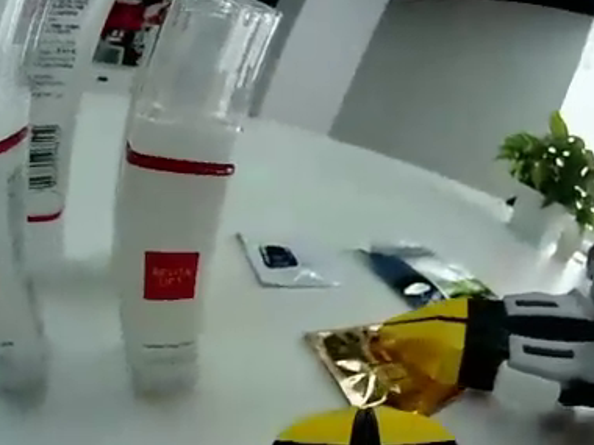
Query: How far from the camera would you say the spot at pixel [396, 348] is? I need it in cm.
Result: 15.4 cm
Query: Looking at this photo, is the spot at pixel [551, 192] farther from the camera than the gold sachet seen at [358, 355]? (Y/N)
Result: Y
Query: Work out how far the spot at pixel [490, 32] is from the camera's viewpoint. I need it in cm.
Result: 219.9 cm
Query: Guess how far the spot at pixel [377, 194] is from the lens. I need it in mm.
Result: 503 mm
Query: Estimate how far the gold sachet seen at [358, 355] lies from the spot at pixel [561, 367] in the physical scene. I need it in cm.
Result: 9.9 cm
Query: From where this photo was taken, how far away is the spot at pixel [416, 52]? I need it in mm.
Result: 2852 mm
